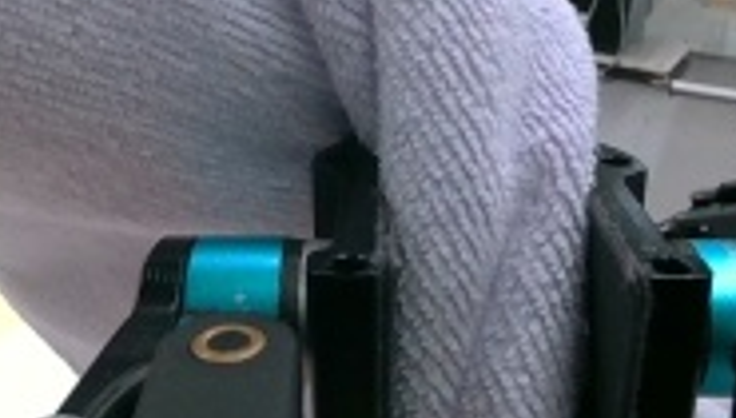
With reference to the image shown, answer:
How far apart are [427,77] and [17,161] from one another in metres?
0.055

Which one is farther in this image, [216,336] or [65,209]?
[65,209]

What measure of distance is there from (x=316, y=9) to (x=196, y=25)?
1.4 cm

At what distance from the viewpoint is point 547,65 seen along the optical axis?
0.310ft

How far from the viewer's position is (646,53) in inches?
142.86

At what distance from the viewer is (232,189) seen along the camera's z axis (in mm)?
109

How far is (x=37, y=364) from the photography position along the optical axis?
1.694 ft

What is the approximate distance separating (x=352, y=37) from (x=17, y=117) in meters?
0.042

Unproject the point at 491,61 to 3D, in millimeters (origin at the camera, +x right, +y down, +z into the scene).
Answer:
(13, -16, 90)

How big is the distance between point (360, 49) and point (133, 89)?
27 millimetres

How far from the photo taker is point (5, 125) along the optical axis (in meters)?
0.105

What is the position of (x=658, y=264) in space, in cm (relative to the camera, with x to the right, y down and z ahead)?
(2.7, 0.5, 7.9)

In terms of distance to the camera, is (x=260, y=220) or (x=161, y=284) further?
(x=260, y=220)

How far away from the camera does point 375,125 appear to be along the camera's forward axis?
95 millimetres

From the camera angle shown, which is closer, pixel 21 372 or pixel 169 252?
pixel 169 252

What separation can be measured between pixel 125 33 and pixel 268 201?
0.027 m

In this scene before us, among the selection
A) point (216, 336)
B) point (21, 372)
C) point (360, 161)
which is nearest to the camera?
point (216, 336)

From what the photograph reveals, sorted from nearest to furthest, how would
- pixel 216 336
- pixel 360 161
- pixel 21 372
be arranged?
pixel 216 336
pixel 360 161
pixel 21 372

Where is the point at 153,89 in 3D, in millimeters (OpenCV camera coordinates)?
(-25, -14, 100)

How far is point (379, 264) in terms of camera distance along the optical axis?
3.12 inches

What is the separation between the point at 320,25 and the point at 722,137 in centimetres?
303.4

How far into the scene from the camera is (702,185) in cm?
250.0

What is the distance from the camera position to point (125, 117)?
3.99 inches
